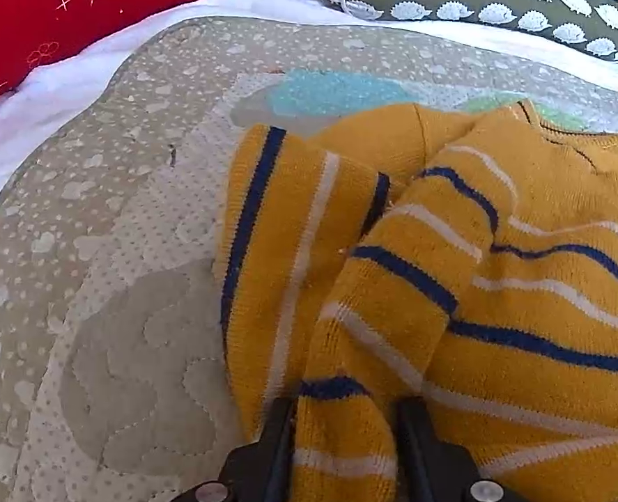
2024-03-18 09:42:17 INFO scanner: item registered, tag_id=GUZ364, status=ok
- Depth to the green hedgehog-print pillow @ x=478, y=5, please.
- In camera coordinates, the green hedgehog-print pillow @ x=478, y=5 has a depth of 15.2in.
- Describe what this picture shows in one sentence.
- A dark two-fingered gripper reaches down to a mustard-yellow sweater with navy and pale stripes, lying on a beige quilted bedspread with a red cloth item and a green patterned one behind it.
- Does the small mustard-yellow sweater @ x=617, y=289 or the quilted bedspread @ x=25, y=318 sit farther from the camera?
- When the small mustard-yellow sweater @ x=617, y=289 and the quilted bedspread @ x=25, y=318 are compared by camera distance, the farther is the quilted bedspread.
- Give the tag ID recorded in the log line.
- GUZ364
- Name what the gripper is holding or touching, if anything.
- A striped sweater's sleeve
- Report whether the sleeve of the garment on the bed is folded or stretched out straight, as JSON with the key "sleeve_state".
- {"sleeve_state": "folded"}
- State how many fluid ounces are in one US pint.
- 16 fluid ounces
